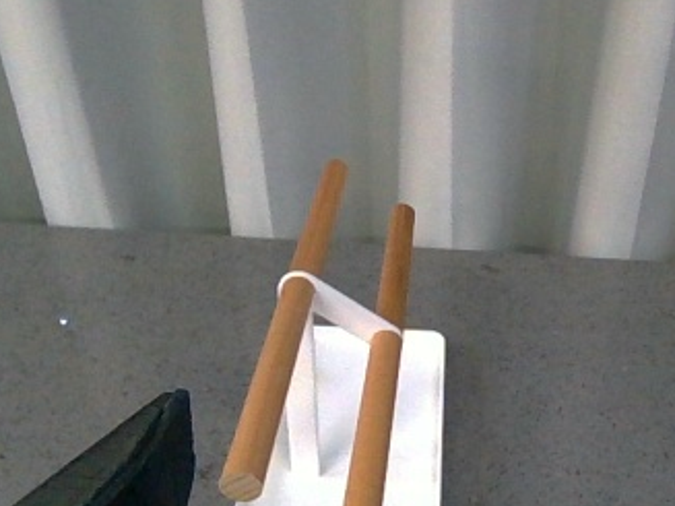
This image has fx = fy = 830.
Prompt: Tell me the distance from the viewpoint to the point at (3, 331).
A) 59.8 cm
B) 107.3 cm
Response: A) 59.8 cm

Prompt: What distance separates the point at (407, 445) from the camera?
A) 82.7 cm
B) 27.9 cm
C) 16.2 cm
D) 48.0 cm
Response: D) 48.0 cm

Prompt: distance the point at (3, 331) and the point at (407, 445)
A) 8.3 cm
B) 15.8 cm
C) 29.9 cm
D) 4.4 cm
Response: C) 29.9 cm

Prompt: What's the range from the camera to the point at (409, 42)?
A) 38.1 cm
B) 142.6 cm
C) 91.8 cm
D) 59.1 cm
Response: D) 59.1 cm

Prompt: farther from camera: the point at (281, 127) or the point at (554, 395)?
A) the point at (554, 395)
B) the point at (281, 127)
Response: B) the point at (281, 127)

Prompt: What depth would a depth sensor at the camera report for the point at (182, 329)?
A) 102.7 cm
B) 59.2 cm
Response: B) 59.2 cm

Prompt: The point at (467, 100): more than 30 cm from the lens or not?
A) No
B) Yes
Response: B) Yes

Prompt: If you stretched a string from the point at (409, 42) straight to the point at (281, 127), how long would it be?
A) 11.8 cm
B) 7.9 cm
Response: A) 11.8 cm

